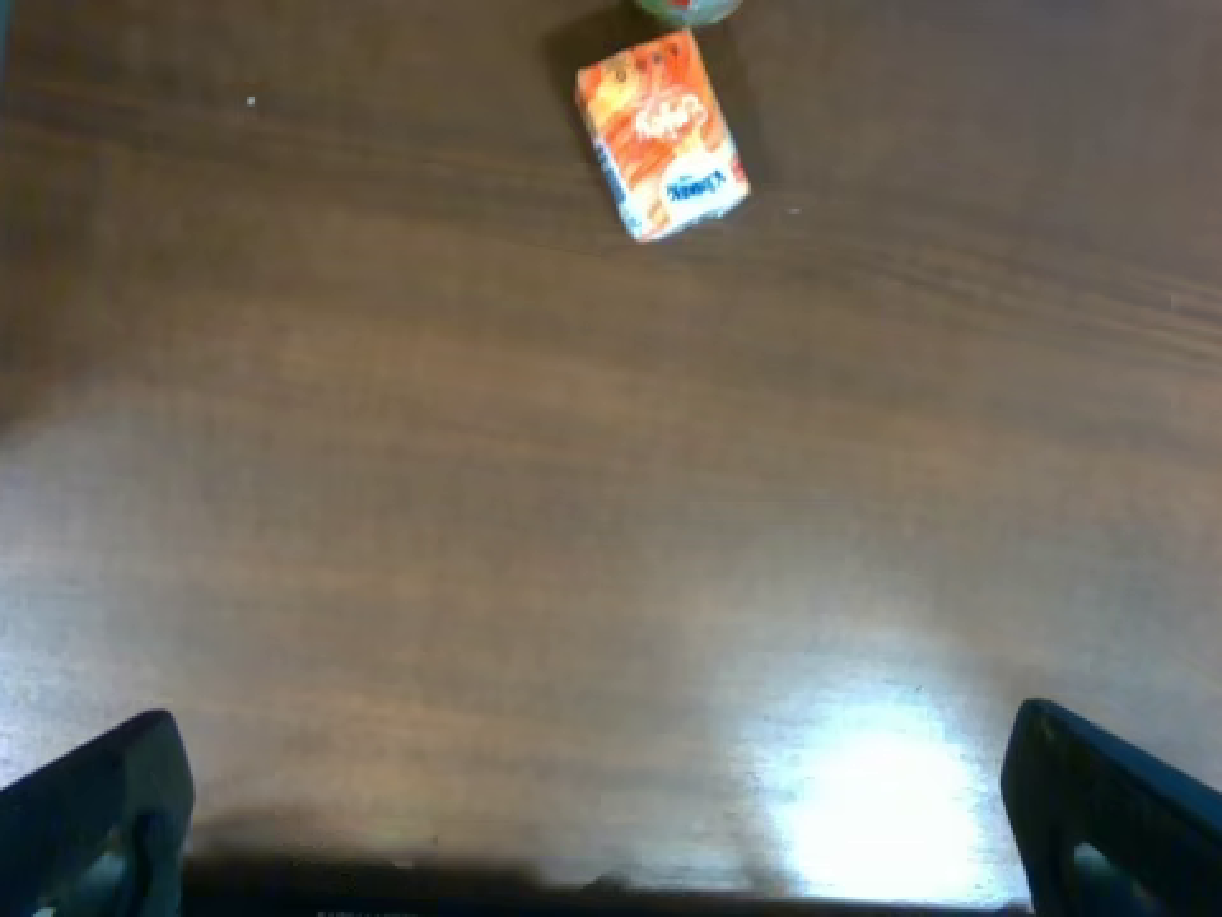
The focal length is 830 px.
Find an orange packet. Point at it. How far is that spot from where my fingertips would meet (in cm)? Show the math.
Where the fingertips would meet: at (594, 753), depth ≈ 9.5 cm
Orange packet: at (665, 149), depth ≈ 35.2 cm
Ahead = object depth − fingertip depth = 35.2 − 9.5 = 25.7 cm
Right of the fingertips ≈ 2.8 cm
Down from the fingertips ≈ -16.6 cm
Straight-line distance = √(ahead² + right² + down²) = √(25.7² + 2.8² + (-16.6)²) = 30.7 cm
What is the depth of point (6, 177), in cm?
33.8
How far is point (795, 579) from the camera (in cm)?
40.7
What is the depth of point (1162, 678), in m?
0.444
